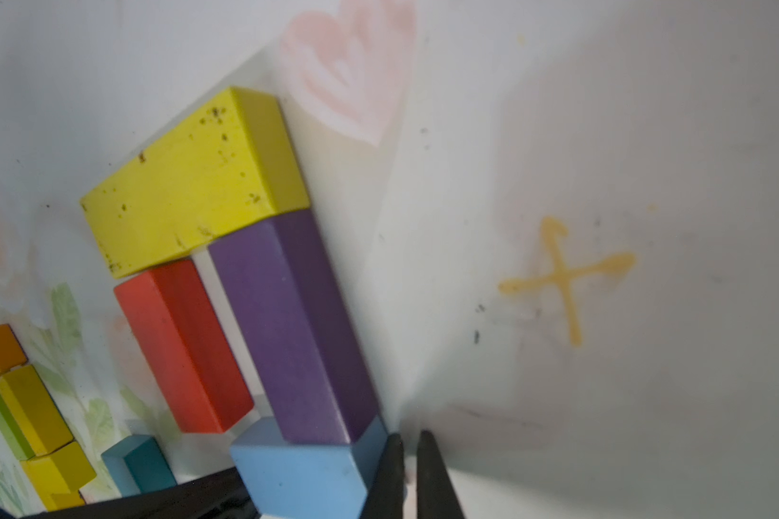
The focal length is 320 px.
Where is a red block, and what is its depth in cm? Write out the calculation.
Pixel: (165, 303)
Opposite edges: (150, 269), (223, 431)
Size in pixels = √((223 − 150)² + (431 − 269)²) = 178 px
Actual size ≈ 5.9 cm
Depth = focal length × actual size / size in pixels = 320 × 5.9 / 178 = 10.6 cm
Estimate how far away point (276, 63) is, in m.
0.082
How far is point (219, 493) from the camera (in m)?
0.122
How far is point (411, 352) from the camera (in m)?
0.089
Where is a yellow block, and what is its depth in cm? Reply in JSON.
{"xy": [215, 178], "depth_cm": 8.1}
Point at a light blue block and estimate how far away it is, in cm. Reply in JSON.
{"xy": [308, 483], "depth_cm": 9.8}
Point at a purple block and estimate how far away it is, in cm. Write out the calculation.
Pixel: (270, 259)
Opposite edges: (257, 222), (337, 444)
Size in pixels = √((337 − 257)² + (444 − 222)²) = 236 px
Actual size ≈ 6.0 cm
Depth = focal length × actual size / size in pixels = 320 × 6.0 / 236 = 8.1 cm
